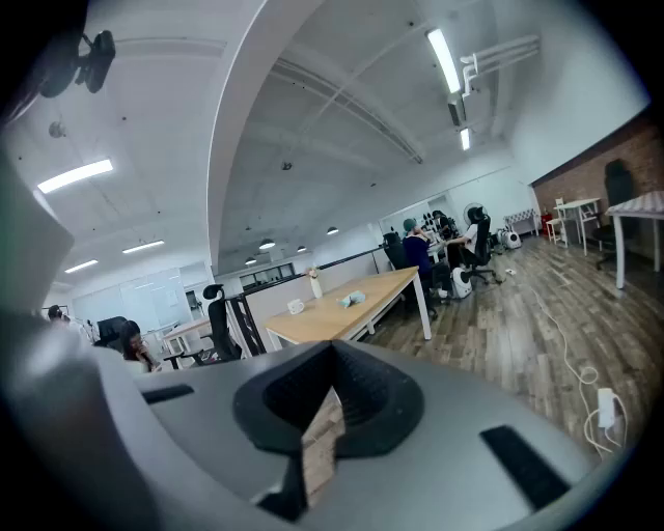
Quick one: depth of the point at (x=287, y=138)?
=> The camera depth at the point at (x=287, y=138) is 7.8 feet.
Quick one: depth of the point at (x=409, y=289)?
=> The camera depth at the point at (x=409, y=289) is 6.9 feet.
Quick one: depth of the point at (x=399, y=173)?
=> The camera depth at the point at (x=399, y=173) is 14.9 feet.
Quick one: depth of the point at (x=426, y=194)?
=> The camera depth at the point at (x=426, y=194) is 13.8 feet.
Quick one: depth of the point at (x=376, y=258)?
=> The camera depth at the point at (x=376, y=258) is 7.5 feet.
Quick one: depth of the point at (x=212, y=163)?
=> The camera depth at the point at (x=212, y=163) is 3.3 feet.
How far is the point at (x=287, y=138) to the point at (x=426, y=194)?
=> Measured in 3D, the distance from the point at (x=287, y=138) to the point at (x=426, y=194) is 13.7 feet.
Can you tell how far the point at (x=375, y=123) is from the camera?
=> The point at (x=375, y=123) has a depth from the camera of 7.8 feet.
